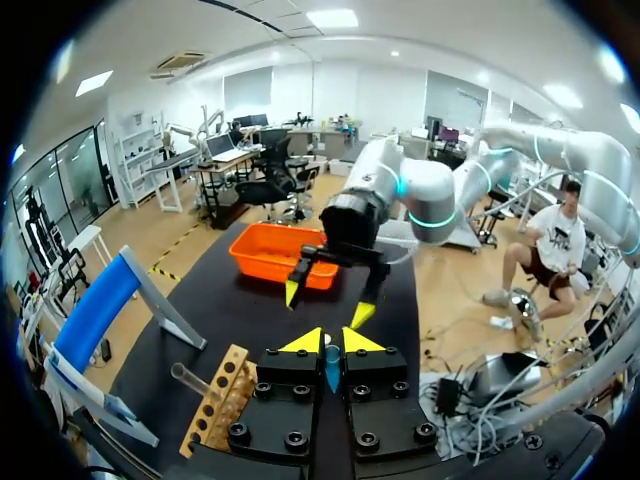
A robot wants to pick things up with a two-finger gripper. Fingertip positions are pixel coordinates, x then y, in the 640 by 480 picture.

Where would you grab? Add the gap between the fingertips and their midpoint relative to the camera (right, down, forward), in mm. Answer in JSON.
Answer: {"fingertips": [[182, 391], [196, 366]], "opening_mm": 42, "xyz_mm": [-175, 160, 184]}

